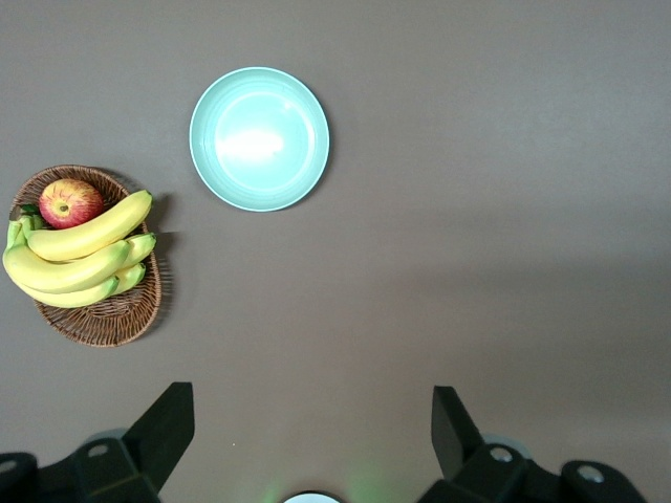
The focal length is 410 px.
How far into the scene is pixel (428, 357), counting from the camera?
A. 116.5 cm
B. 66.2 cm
B
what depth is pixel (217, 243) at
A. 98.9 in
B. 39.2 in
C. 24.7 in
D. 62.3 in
C
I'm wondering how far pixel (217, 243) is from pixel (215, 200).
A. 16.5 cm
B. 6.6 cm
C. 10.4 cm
B
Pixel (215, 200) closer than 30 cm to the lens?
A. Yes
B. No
B
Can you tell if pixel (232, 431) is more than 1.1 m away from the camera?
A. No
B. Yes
A
